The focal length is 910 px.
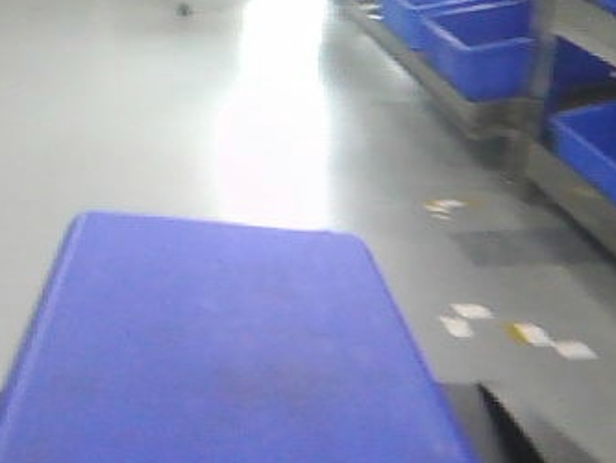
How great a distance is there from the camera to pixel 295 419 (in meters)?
0.082

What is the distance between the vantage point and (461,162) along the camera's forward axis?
273.0 cm

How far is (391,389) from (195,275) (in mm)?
28

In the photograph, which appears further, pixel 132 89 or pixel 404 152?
pixel 132 89

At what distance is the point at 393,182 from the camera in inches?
102.40

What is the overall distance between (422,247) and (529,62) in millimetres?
564

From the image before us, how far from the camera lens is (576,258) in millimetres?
2265

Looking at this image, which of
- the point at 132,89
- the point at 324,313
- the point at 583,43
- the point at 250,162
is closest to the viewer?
the point at 324,313

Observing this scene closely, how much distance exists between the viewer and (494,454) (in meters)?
0.100

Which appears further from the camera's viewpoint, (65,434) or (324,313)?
(324,313)

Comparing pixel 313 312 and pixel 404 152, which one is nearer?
pixel 313 312

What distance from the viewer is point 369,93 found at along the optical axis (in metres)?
3.209

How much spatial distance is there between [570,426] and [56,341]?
176.4cm

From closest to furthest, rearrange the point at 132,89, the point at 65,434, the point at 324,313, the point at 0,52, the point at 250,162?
the point at 65,434, the point at 324,313, the point at 250,162, the point at 132,89, the point at 0,52

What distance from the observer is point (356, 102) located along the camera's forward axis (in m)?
3.131

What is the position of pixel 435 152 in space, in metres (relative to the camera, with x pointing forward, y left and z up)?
(2.791, -0.380, 0.238)

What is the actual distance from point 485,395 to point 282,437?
37 millimetres

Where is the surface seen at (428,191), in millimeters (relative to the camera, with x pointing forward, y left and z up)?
(2552, -327, 111)

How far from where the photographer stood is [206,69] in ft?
10.958

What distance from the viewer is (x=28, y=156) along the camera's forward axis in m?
2.565

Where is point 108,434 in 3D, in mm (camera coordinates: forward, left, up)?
(77, 17, -17)
